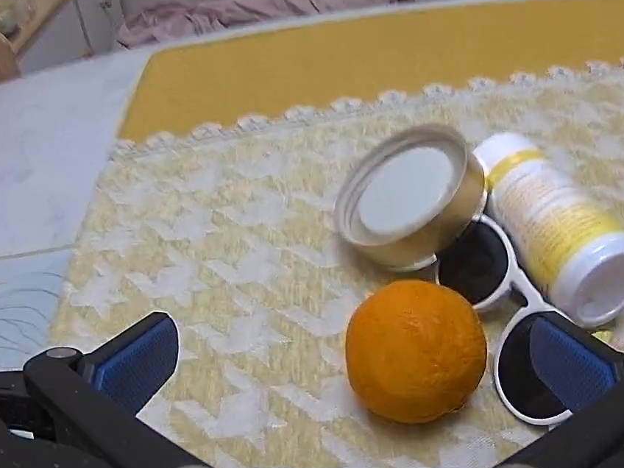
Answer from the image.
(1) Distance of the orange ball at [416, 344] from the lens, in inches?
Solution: 7.1 in
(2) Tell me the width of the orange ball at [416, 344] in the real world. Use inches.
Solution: 2.0 in
